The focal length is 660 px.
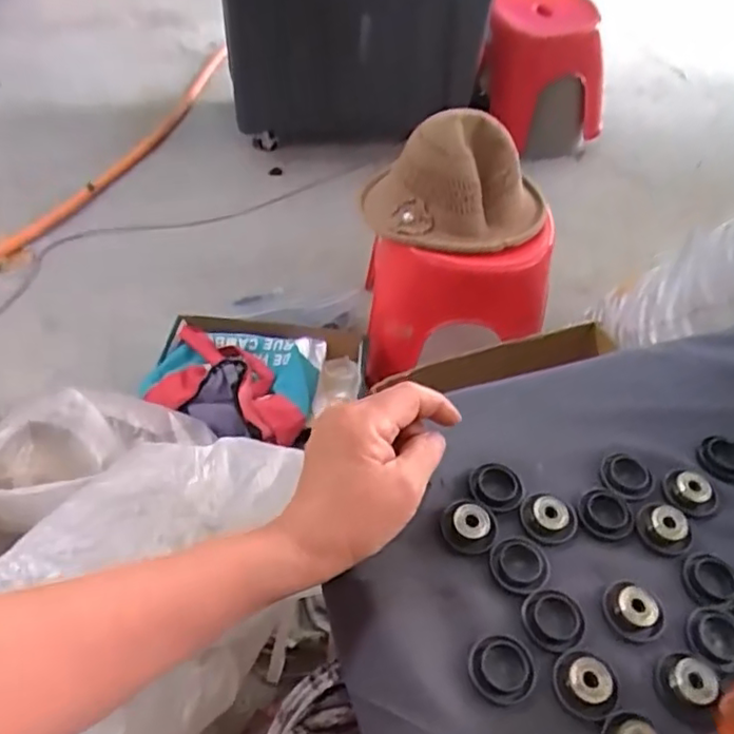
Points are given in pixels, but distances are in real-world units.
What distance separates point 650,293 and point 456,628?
30.47 inches

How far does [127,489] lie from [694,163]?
5.544 ft

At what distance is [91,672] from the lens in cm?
31.0

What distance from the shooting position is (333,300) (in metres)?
1.037

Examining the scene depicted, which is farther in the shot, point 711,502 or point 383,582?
point 711,502

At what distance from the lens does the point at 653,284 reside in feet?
3.265

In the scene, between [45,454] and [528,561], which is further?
[45,454]

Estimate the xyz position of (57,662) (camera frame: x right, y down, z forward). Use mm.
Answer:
(-145, 138, 307)

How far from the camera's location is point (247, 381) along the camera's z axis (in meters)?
0.928

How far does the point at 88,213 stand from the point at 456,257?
84.2 centimetres

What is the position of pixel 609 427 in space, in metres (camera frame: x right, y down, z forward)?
(0.171, 0.043, 0.462)

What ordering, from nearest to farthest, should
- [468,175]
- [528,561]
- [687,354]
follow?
[528,561], [687,354], [468,175]

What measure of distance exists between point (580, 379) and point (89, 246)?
43.72 inches

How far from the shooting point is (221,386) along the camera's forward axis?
91.9cm

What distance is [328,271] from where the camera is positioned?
1.461 metres

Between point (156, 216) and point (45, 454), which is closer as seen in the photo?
point (45, 454)

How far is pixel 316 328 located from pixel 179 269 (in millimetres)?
386

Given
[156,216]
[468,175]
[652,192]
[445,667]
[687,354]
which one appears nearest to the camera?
[445,667]

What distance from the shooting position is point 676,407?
477 mm

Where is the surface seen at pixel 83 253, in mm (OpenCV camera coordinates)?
(-554, -222, 1284)

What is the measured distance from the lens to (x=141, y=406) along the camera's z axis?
0.777 metres

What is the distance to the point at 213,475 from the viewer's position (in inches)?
22.13

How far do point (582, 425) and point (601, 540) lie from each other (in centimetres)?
9.0
